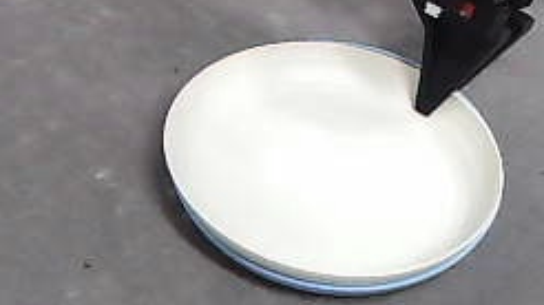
Tell me how wide the white plate at pixel <321, 164> is. Reply in plain English.
=> The real width of the white plate at pixel <321, 164> is roughly 0.202 metres.
what depth is the thin blue plate at pixel <321, 290> at
Reply in plain English.
=> The scene depth at the thin blue plate at pixel <321, 290> is 0.557 metres.
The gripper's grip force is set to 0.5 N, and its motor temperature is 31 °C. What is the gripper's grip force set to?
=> 0.5 N
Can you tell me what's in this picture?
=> A white plate rests on top of a blue one on a plain gray surface, with the dark tip of a gripper reaching over its edge.
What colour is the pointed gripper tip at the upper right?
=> Black
